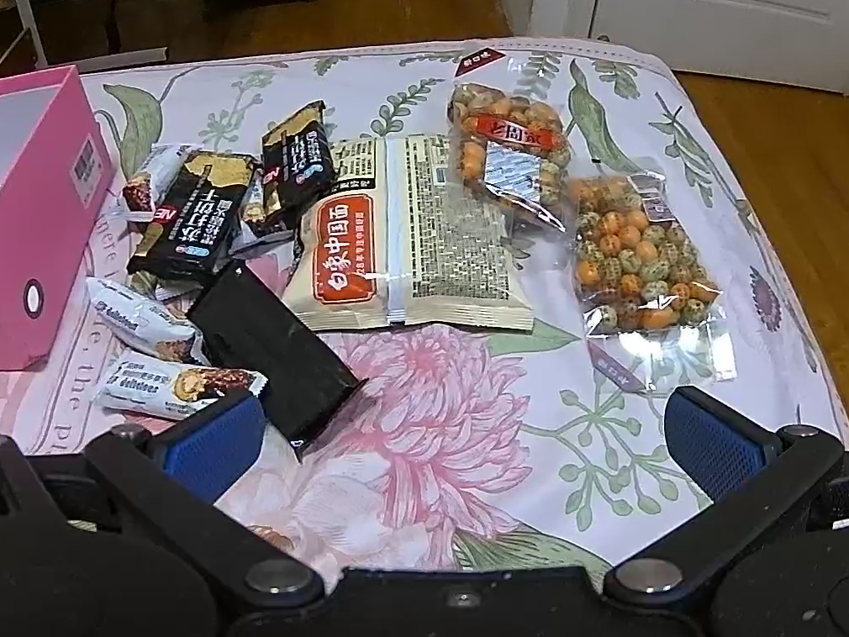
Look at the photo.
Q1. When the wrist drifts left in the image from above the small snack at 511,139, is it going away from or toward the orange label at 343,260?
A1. toward

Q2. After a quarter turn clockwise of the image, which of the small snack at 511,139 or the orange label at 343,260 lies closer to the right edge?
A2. the small snack

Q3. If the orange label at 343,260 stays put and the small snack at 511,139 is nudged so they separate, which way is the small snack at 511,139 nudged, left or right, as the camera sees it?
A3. right

